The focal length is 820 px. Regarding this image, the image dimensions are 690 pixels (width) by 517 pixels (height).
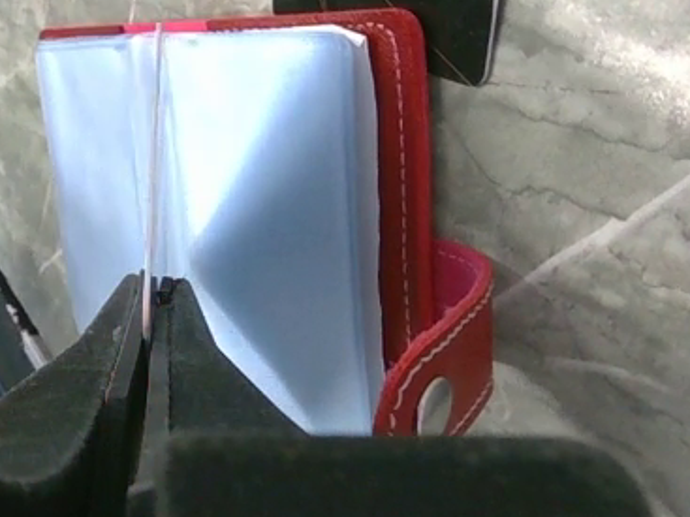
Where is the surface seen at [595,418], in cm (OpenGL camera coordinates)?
(3.8, -2.5, -14.1)

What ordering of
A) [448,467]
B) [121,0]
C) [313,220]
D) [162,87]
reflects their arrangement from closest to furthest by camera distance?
1. [448,467]
2. [313,220]
3. [162,87]
4. [121,0]

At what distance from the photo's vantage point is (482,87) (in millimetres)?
139

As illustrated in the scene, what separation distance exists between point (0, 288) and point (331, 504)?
0.353m

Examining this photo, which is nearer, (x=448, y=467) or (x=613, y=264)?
(x=448, y=467)

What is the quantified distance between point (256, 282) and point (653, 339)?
7.6cm

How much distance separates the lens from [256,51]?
15.8cm

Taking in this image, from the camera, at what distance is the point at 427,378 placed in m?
0.125

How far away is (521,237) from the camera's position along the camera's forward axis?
0.141 m

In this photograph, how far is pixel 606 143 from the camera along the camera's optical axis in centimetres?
12.6

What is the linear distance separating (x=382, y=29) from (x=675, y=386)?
0.232ft

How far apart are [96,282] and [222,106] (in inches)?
3.40

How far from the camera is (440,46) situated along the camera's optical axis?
0.140m

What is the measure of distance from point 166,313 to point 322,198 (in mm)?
46

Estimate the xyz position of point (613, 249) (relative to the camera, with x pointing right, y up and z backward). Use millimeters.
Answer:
(39, 2, -130)

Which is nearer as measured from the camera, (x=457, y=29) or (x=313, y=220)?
(x=457, y=29)

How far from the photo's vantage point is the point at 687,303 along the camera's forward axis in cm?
12.5

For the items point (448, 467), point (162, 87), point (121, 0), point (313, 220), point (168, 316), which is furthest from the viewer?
point (121, 0)

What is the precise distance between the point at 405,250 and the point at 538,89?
3.6 centimetres

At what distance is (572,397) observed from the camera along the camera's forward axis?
143mm

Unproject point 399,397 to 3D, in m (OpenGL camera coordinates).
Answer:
(0.007, -0.019, -0.120)

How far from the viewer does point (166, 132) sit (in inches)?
7.30

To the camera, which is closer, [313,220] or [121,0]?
[313,220]
